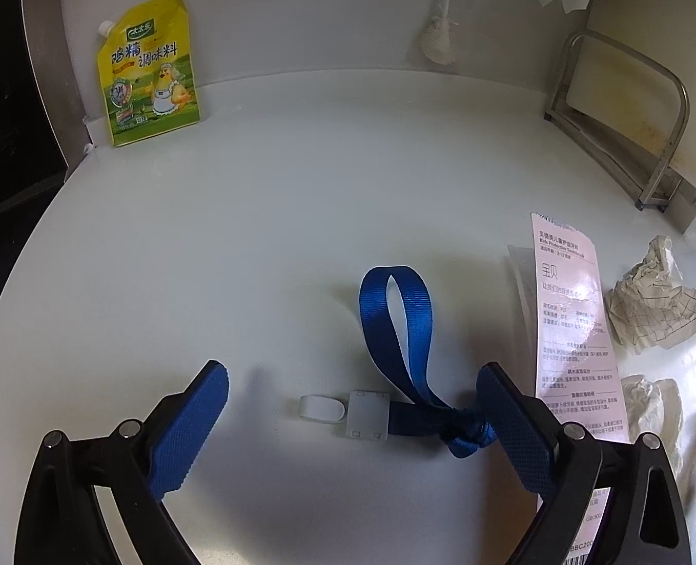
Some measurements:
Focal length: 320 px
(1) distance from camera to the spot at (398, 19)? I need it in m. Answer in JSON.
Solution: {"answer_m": 0.266}
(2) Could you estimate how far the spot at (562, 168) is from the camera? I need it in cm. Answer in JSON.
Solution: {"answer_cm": 26.8}
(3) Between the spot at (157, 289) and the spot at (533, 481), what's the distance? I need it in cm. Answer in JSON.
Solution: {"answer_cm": 20.1}
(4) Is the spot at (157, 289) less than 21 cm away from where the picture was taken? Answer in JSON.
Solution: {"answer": true}
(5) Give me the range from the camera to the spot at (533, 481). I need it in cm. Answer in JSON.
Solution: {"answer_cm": 6.2}
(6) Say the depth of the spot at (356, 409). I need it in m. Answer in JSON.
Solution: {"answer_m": 0.124}
